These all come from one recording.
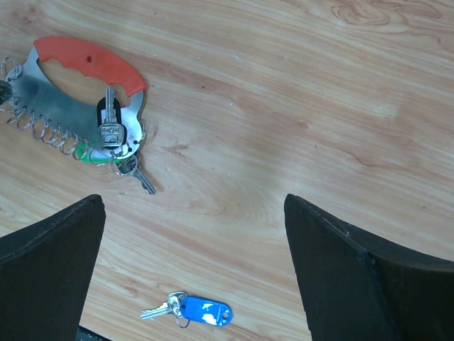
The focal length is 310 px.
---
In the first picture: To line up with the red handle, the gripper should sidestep left.
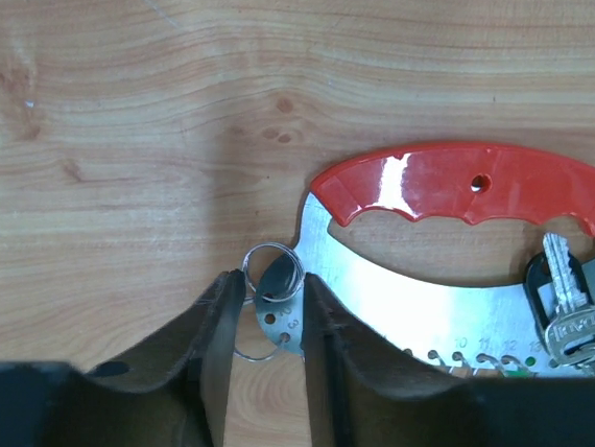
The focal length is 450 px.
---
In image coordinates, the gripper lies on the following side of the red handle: left.
